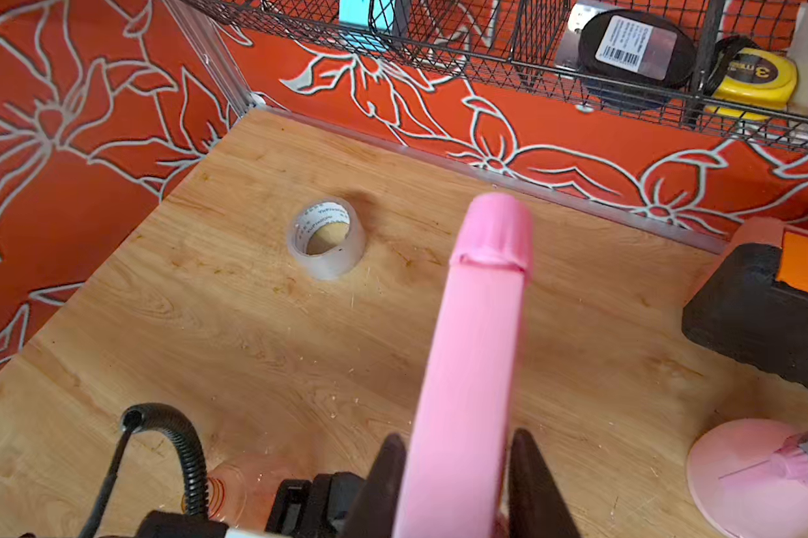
**Which direction, left or right, must x grow across the image so that the all-pink spray nozzle located at [476, 340] gets a larger x than the pink bottle located at [749, 490]?**
left

**In a horizontally flipped copy of this photo, which side would the all-pink spray nozzle located at [476, 340] be on compared with the pink bottle located at [749, 490], right or left?**
right

**Suppose the all-pink spray nozzle located at [476, 340] and the pink bottle located at [749, 490] traded spots. Would the all-pink spray nozzle located at [476, 340] then be nearer the camera than the pink bottle located at [749, 490]?**
no

